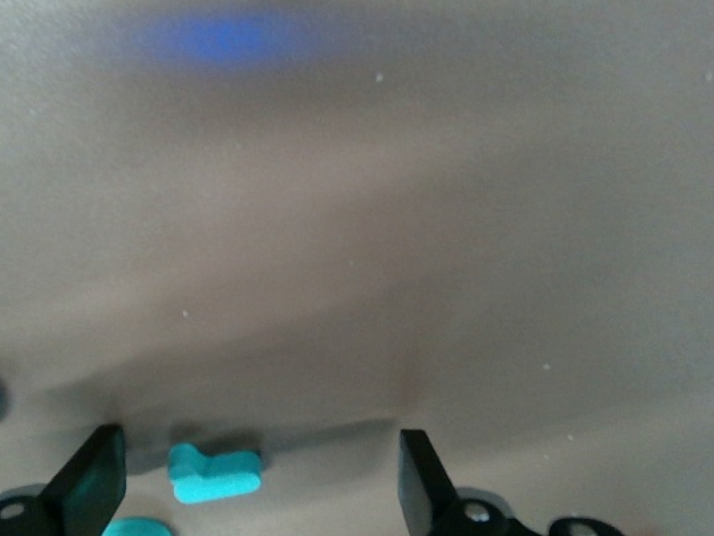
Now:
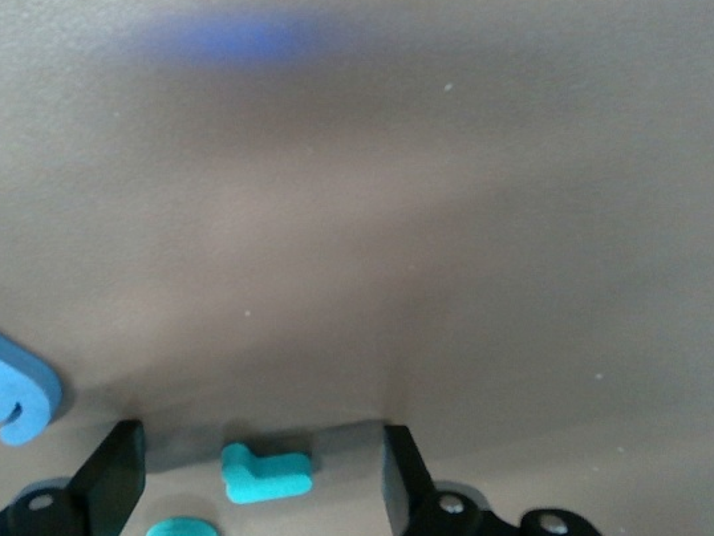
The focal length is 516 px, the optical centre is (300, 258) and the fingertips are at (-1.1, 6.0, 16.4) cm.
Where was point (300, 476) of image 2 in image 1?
[248, 475]
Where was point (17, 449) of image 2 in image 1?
out of view
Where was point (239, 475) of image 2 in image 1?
[186, 475]
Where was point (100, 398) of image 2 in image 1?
[40, 403]
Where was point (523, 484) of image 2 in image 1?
[492, 466]
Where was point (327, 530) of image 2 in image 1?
[282, 525]
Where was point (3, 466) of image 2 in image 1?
out of view
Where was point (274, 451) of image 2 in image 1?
[224, 450]
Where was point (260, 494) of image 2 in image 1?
[208, 493]
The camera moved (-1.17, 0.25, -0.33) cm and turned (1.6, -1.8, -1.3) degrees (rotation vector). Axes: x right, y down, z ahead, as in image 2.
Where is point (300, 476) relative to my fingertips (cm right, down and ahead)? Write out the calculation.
In image 1: (248, 475)
Lens distortion: small
With the camera's turn undone = (248, 475) rotated by (-1.6, 1.8, 1.3) degrees = (259, 490)
Shift in x = 259 - 300 = -41 px
Pixels from centre = 259 - 300 = -41 px
Depth = (focal length × move right - pixels from centre × move ahead) / shift = (516 × (-1.17) - (-41) × (-0.33)) / (-41) = (-603.72 - 13.53) / (-41) = -617.25 / (-41) = 15.1 cm
Right of the camera = (x - centre x) × depth / focal length = (300 - 300) × 15.1 / 516 = 0.0 cm
Down from the camera = (y - centre y) × depth / focal length = (476 - 258) × 15.1 / 516 = 6.4 cm
Offset = (right, down, depth) - fingertips = (0.0, 6.4, 15.1) - (-1.1, 6.0, 16.4) = (1.1, 0.4, -1.3) cm
Would closing now pinch that exact spot? yes
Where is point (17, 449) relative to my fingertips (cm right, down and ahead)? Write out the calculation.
In image 1: out of view, so can't triangulate
Depth by eye ≈ 15.0 cm
Right of the camera = (x - centre x) × depth / focal length = (17 - 300) × 15.0 / 516 = -8.2 cm
Down from the camera = (y - centre y) × depth / focal length = (449 - 258) × 15.0 / 516 = 5.6 cm
Offset = (right, down, depth) - fingertips = (-8.2, 5.6, 15.0) - (-1.1, 6.0, 16.4) = (-7.1, -0.4, -1.4) cm
Would closing now pinch that exact spot? no
